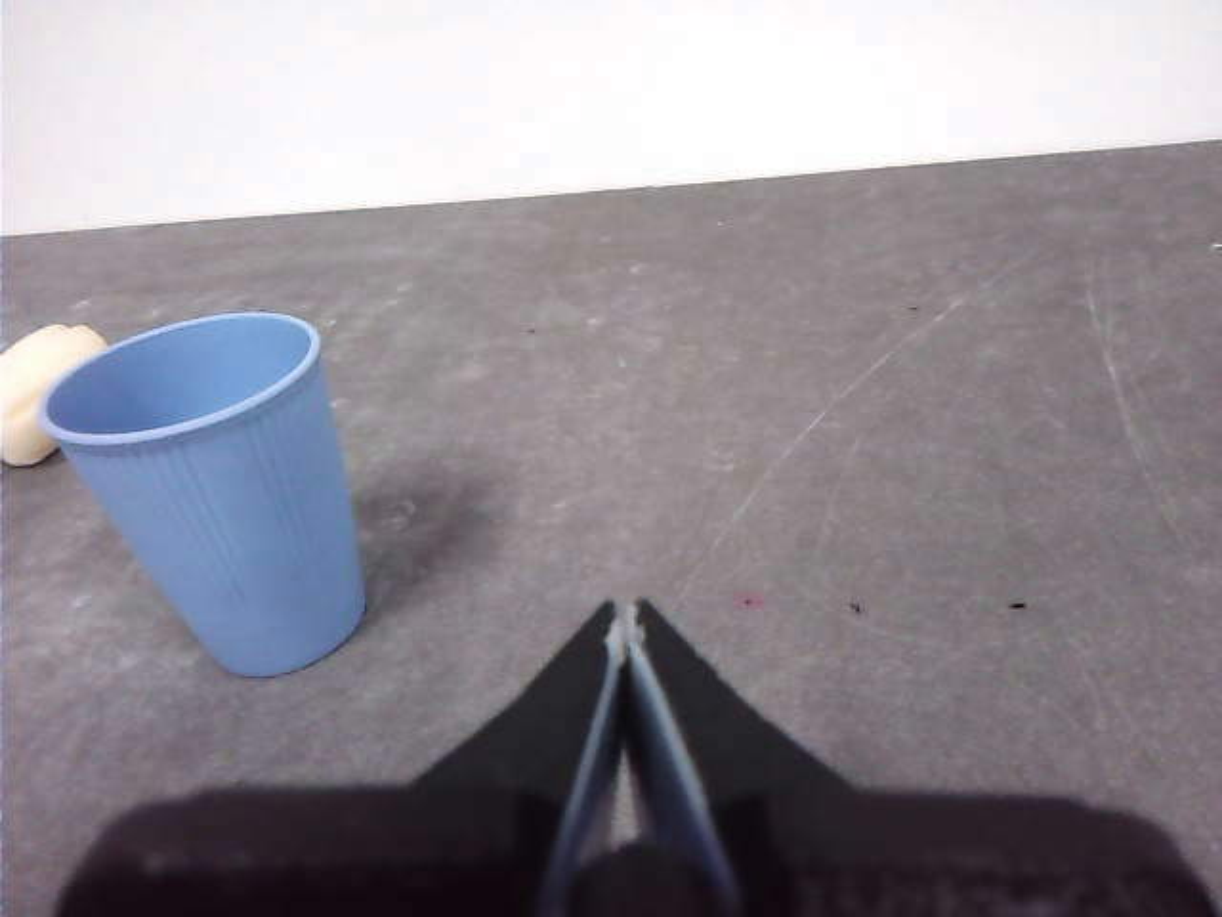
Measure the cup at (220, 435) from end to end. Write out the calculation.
True size ≈ 12.1 cm
Edges: (147, 333), (355, 626)
Size in pixels = √((355 - 147)² + (626 - 333)²) = 359 px
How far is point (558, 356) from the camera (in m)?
0.479
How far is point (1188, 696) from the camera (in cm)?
24.6
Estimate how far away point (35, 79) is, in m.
0.737
